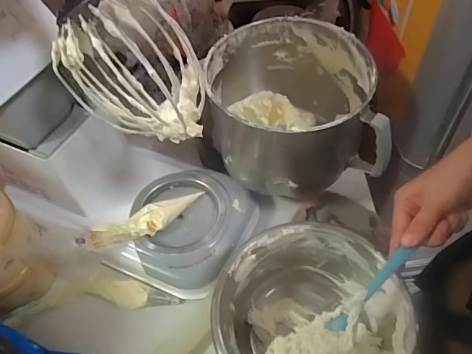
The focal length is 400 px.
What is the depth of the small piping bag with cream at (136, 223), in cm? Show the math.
Endpoints: (82, 246), (203, 192)
Actual size ~ 19.2 cm
Size in pixels = sqrt((203 - 82)**2 + (246 - 192)**2) = 133 px
Distance from the camera = focal length * actual size / size in pixels = 400 * 19.2 / 133 = 57.7 cm
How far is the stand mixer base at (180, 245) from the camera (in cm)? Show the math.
Endpoints: (219, 172), (148, 285)
Actual size ~ 20.3 cm
Size in pixels = sqrt((219 - 148)**2 + (285 - 172)**2) = 133 px
Distance from the camera = focal length * actual size / size in pixels = 400 * 20.3 / 133 = 61.1 cm
